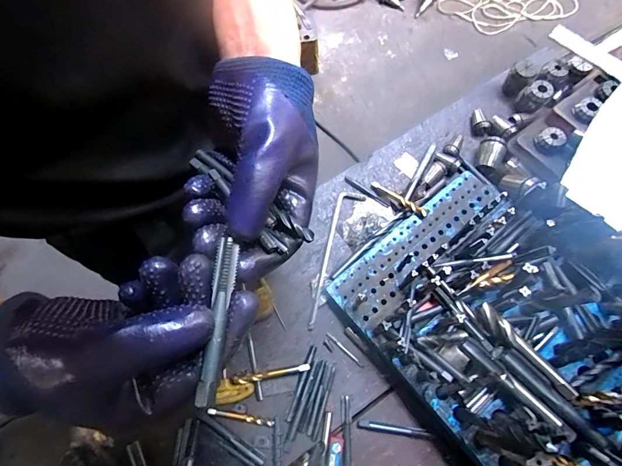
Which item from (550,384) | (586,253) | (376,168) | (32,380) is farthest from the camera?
(376,168)

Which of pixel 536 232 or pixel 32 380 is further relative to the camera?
pixel 536 232

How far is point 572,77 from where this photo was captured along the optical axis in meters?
0.466

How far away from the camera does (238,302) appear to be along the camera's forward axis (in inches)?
8.26

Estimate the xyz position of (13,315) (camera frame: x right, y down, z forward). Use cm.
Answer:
(-16.7, 4.6, 20.0)

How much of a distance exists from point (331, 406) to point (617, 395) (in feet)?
0.784

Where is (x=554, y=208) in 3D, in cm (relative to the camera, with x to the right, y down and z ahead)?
(26.5, -2.7, 38.6)

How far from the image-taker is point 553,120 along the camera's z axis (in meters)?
0.432

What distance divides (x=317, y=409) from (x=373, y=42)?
162.4cm

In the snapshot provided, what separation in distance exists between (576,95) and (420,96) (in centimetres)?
111.3

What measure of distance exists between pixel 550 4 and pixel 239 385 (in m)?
2.005

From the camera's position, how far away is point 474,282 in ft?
1.149

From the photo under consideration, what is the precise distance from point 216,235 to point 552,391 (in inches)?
11.95

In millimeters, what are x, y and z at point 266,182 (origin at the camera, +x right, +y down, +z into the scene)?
(-26, -30, 208)

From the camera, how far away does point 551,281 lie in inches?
13.85

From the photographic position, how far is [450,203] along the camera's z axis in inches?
16.69

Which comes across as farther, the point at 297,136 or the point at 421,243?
the point at 421,243

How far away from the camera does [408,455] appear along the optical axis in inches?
13.81

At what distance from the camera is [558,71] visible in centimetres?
45.5

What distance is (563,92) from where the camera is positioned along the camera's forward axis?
1.571 feet

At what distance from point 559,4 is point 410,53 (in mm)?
690

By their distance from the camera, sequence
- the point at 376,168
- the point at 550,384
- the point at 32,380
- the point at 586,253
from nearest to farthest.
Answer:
the point at 32,380
the point at 550,384
the point at 586,253
the point at 376,168
